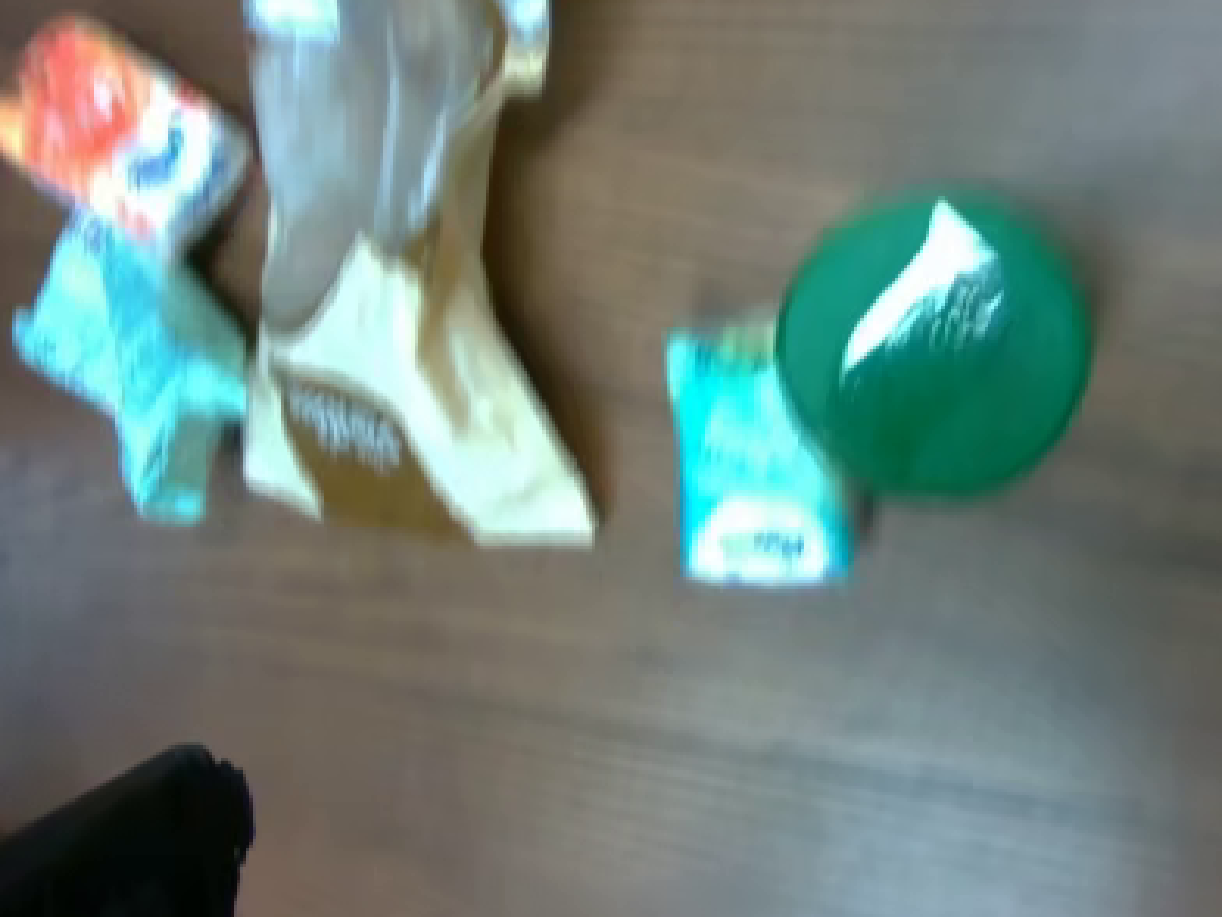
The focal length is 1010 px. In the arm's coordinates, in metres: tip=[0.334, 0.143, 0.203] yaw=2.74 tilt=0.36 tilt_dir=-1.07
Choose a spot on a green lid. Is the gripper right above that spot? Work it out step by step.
Green lid: at (936, 319)
Going straight down, the gripper lands at: (939, 484)
Gap right in the picture ≈ -0.001 m
Gap up in the picture ≈ 0.034 m
Picture right, in the arm's axes = (cos(yaw), sin(yaw)) = (cos(2.74), sin(2.74)) = (-0.920, 0.391)
Picture up, in the arm's axes = (-sin(yaw), cos(yaw)) = (-0.391, -0.920)
Move = gap right × picture right + gap up × picture up = -0.001 × (-0.920, 0.391) + 0.034 × (-0.391, -0.920) = (-0.012, -0.032) m
New position = tip + move = (0.334, 0.143) + (-0.012, -0.032) = (0.322, 0.111) m
Length of the move = √((-0.012)² + (-0.032)²) = 0.034 m
Lined up (within 0.02 m)? 0.034 ≥ 0.02, so no
